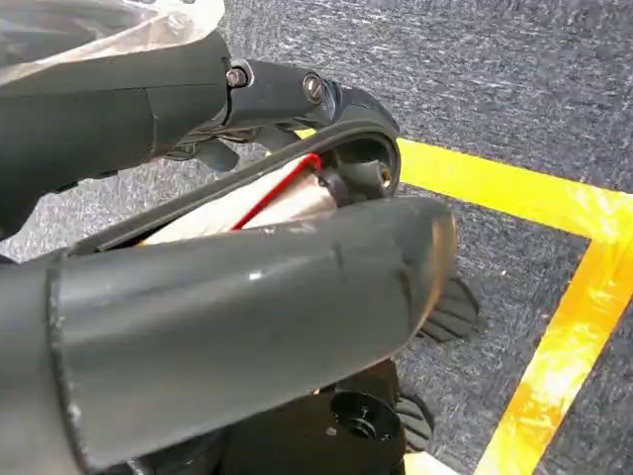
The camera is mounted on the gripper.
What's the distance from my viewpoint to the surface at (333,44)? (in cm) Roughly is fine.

approximately 68 centimetres

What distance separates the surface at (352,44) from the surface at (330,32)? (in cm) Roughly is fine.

approximately 4 centimetres

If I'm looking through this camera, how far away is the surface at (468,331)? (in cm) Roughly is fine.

approximately 62 centimetres

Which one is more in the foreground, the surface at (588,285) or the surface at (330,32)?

the surface at (588,285)

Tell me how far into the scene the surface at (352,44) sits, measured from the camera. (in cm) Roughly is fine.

approximately 67 centimetres

